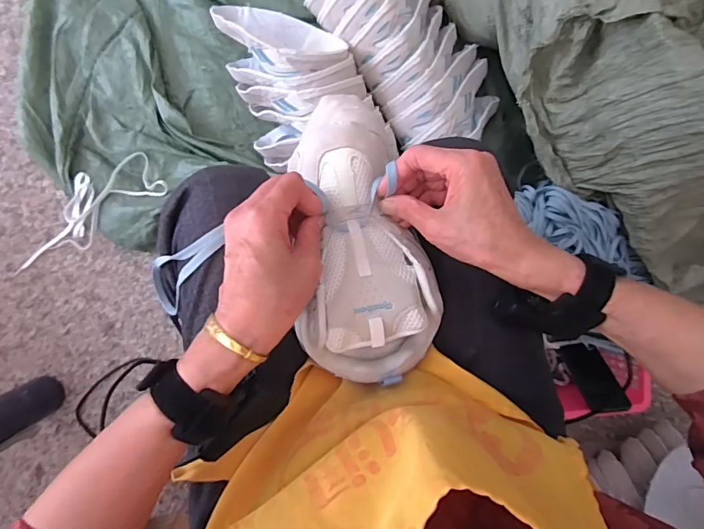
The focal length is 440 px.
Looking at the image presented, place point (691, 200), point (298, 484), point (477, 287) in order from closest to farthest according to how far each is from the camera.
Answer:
point (298, 484) → point (477, 287) → point (691, 200)

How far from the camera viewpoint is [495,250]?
1.046 feet

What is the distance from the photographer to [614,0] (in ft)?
1.76

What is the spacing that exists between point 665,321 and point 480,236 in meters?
0.14

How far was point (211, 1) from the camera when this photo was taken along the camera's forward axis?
2.511 feet

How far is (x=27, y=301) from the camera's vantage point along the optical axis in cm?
76.0

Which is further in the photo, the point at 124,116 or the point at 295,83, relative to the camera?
the point at 124,116

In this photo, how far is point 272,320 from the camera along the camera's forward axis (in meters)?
0.30

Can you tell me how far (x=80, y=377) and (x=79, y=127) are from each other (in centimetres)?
42.7

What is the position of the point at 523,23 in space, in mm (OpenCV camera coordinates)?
(276, -387, 682)

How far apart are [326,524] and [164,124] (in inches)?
26.84

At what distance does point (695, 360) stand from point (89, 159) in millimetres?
853

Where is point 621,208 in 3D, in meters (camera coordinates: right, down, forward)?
(0.423, -0.089, 0.675)

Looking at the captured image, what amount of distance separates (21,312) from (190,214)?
0.56 m

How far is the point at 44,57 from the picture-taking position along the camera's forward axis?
0.73m

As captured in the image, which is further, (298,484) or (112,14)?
(112,14)

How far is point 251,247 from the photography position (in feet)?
0.99

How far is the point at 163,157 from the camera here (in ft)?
2.50

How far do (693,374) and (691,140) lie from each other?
0.40 meters

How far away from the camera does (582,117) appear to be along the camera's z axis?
0.63 m

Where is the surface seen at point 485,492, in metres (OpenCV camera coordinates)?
(0.063, 0.107, 0.212)

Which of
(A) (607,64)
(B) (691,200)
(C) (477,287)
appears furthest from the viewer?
(B) (691,200)
